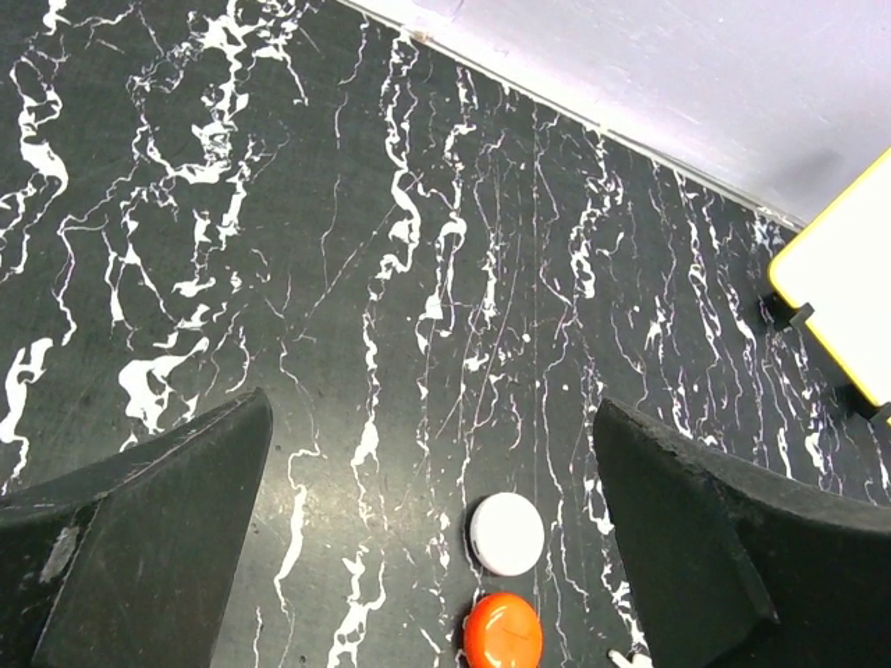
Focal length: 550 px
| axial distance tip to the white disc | 4.9 cm. |
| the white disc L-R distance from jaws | 4.6 cm to the right. |
